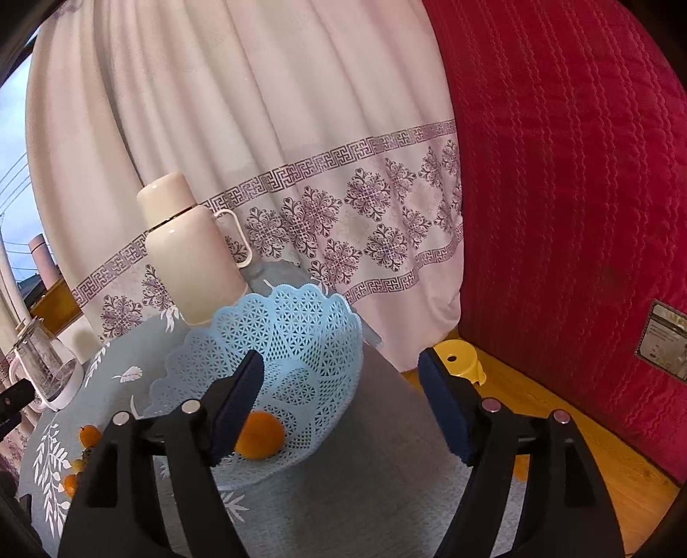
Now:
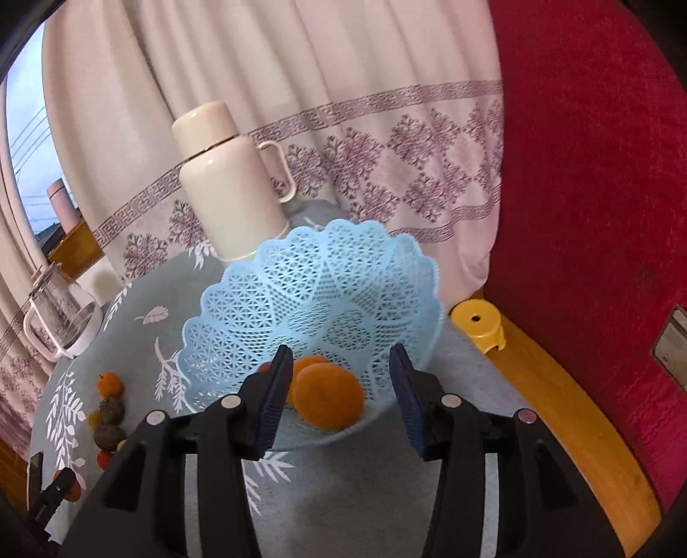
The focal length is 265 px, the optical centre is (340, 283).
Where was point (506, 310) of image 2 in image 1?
[481, 345]
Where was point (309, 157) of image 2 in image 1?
[270, 219]
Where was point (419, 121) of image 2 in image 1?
[373, 173]
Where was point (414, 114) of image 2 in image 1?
[367, 167]
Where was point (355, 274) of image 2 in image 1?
[301, 335]
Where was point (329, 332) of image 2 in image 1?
[279, 389]
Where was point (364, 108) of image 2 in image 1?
[319, 166]
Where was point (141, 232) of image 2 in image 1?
[117, 294]
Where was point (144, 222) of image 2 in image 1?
[119, 284]
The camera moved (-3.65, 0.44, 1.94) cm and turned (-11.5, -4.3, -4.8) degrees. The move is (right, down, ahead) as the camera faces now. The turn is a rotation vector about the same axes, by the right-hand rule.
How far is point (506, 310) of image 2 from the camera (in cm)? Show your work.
Same point in image 1: (481, 345)
Lens distortion: too large to triangulate
Depth ~ 95.7 cm
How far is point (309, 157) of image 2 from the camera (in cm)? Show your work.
Same point in image 1: (270, 219)
Lens distortion: too large to triangulate
Depth ~ 57.1 cm
